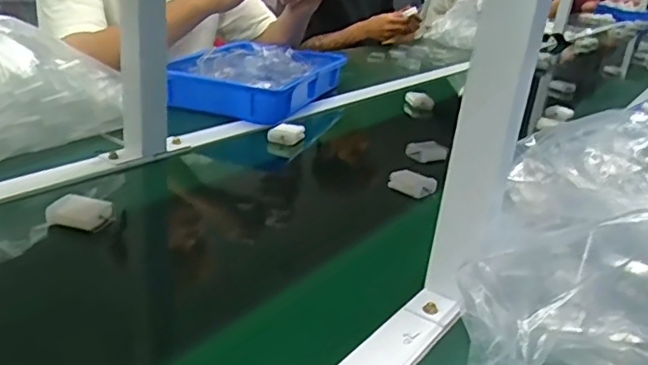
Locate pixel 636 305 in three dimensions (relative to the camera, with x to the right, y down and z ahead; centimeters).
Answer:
(28.8, 11.3, 53.1)

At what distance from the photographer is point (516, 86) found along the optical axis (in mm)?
426

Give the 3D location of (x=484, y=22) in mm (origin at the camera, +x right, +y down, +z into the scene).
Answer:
(119, -118, 425)

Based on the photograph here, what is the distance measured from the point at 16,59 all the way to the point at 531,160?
0.60 metres

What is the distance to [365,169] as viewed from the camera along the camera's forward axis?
80.36 inches

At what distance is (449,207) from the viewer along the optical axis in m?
0.48

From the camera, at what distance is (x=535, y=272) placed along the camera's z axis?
49.7 centimetres

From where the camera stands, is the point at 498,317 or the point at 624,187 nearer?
the point at 498,317

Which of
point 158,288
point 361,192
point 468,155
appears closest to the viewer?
point 468,155

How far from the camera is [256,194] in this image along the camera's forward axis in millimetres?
1181

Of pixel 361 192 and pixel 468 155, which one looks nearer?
pixel 468 155

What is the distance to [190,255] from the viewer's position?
4.652 ft

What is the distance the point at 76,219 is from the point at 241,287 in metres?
1.02

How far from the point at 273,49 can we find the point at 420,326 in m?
0.79

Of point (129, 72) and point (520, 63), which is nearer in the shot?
point (520, 63)

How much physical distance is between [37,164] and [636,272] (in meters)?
0.67

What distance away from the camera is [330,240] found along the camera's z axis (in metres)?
1.89

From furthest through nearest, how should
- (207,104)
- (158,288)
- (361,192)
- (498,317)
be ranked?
(361,192) → (207,104) → (158,288) → (498,317)

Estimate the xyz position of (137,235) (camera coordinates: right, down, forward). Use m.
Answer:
(-0.252, 0.071, 0.776)

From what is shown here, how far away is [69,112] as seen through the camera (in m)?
0.74

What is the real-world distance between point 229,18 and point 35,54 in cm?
62.0

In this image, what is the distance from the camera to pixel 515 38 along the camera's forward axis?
41.3 centimetres

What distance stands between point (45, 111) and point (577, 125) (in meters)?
0.64
